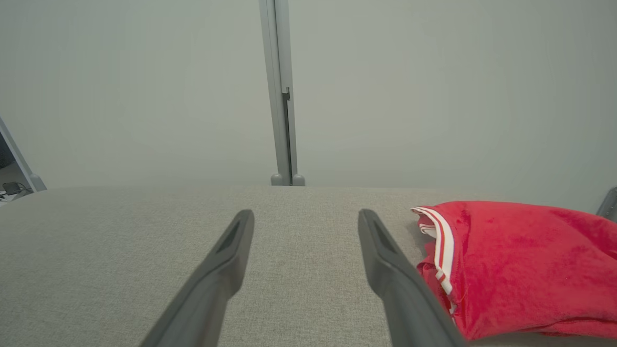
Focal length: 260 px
<question>Does pixel column 197, row 84 fall at a range of less than 1 m from the camera?</question>
<answer>Yes</answer>
<question>camera to pixel column 409, row 22 distance pls
(in metres)</question>
<answer>0.634</answer>
<question>In this image, is pixel column 451, row 247 over 0.4 m away from the camera?</question>
<answer>No</answer>
<question>Measure how far pixel column 426, row 163 and pixel column 409, row 22 are from each other. (in metres)</question>
<answer>0.370</answer>
<question>I'd like the distance from the camera to pixel column 149, row 290. (in metres)</question>
<answer>0.272</answer>
